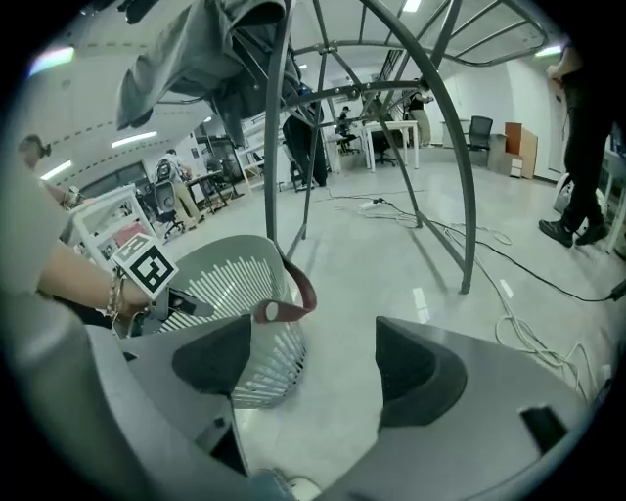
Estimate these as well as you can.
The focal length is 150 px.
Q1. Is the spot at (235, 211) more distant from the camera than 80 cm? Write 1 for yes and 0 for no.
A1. 1

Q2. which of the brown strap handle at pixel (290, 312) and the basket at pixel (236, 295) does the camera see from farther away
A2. My answer is the basket.

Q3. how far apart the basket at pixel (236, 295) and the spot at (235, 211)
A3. It comes to 208.8 cm.

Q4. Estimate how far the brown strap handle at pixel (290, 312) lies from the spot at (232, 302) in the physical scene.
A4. About 33.7 cm apart.

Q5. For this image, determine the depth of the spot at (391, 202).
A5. 104.1 cm.

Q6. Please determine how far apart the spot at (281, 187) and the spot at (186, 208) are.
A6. ~184.5 cm

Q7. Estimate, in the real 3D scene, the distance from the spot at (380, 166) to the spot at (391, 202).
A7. About 214.9 cm apart.

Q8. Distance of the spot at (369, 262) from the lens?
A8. It's roughly 57.6 cm from the lens.

